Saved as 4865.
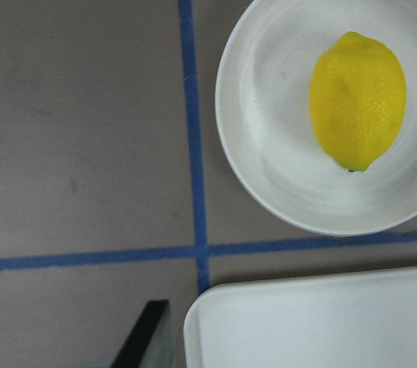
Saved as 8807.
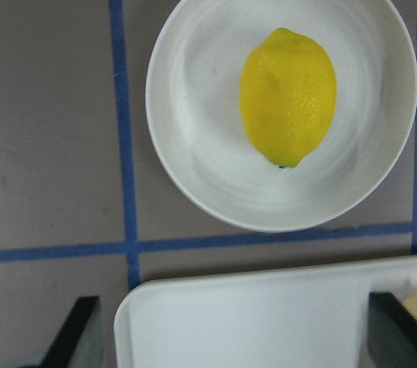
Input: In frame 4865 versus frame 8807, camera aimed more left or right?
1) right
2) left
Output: 2)
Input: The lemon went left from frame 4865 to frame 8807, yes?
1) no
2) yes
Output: 2)
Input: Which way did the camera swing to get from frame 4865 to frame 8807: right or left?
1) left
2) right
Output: 2)
